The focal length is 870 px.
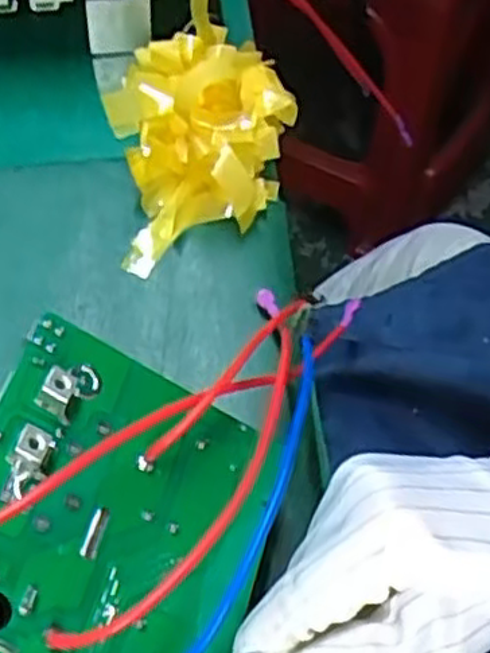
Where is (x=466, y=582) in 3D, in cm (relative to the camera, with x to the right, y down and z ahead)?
(7.0, 8.2, 27.5)

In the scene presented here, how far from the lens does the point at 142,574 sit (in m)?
0.289

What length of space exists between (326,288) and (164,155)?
0.284 meters

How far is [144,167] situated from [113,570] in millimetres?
224

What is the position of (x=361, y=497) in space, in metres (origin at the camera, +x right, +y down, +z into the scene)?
(0.038, 0.057, 0.286)

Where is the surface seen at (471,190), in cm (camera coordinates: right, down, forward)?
(35.8, -21.3, 142.5)

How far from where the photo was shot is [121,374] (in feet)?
1.048

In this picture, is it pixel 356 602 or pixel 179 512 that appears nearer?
pixel 356 602

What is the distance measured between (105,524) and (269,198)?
0.223m

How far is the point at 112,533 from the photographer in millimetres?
291

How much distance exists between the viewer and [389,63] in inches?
46.52

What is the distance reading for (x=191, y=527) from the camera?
0.304 meters

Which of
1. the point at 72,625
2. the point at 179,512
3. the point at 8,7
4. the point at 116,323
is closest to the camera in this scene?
the point at 72,625

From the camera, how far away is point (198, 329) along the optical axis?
413 mm

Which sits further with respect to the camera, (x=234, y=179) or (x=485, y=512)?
(x=234, y=179)

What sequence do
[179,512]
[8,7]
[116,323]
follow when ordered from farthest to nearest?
[8,7], [116,323], [179,512]

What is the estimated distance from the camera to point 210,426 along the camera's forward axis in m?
0.329

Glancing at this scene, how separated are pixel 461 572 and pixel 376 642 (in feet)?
0.118

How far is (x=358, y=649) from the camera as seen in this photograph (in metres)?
0.279

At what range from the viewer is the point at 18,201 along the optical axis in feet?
1.488

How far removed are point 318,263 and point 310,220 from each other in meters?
0.069

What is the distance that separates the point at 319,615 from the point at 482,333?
34.2 cm

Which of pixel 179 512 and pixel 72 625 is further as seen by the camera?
pixel 179 512
